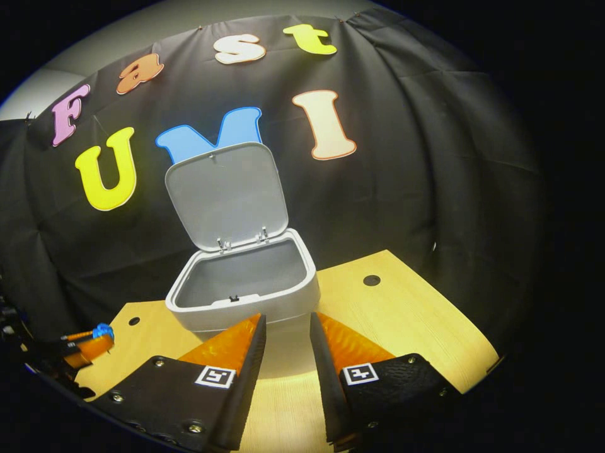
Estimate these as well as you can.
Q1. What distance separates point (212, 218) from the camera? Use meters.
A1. 0.345

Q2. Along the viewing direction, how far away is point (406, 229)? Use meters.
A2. 0.785

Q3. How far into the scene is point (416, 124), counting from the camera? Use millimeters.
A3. 597

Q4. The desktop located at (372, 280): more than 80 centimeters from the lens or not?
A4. No.

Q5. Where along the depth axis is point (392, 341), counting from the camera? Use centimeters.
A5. 35.7

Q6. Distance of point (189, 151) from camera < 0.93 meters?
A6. Yes.

